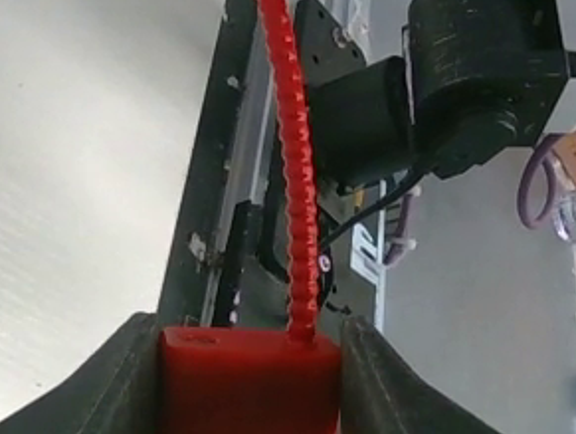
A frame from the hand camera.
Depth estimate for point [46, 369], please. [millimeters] 278 millimeters
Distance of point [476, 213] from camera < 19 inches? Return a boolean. false
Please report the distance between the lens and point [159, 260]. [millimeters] 340 millimeters
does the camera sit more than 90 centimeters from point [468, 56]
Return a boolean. false
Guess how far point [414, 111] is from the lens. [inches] 14.9 inches
